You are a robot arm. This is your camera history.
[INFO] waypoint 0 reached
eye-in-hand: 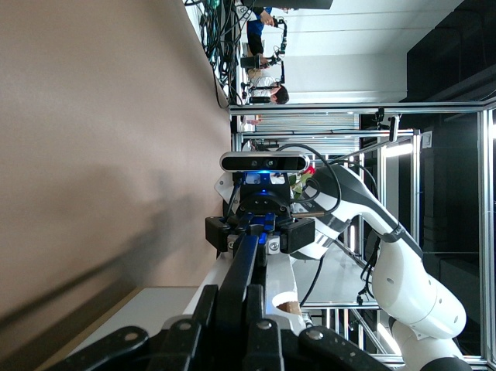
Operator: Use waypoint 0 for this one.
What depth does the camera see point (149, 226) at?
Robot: 17.7 inches
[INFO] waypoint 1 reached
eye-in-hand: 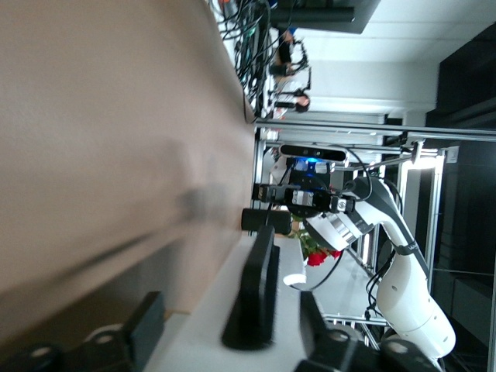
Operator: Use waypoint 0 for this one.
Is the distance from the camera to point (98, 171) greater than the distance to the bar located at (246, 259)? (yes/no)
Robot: yes
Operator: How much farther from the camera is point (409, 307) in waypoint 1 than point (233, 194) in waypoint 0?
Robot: 10.0 inches
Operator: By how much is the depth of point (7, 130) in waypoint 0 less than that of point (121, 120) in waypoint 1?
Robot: 3.6 inches
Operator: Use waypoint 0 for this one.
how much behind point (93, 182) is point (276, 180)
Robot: 2.7 inches
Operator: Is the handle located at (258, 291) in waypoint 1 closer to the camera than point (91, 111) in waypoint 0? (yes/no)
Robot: yes
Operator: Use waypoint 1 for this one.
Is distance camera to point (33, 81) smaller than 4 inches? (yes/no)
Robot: no
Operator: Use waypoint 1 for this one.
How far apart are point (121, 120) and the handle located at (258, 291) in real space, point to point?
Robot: 9.0 inches
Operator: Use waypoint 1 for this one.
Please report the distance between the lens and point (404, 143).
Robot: 52.8 inches
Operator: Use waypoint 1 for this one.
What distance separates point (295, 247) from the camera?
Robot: 17.0 inches
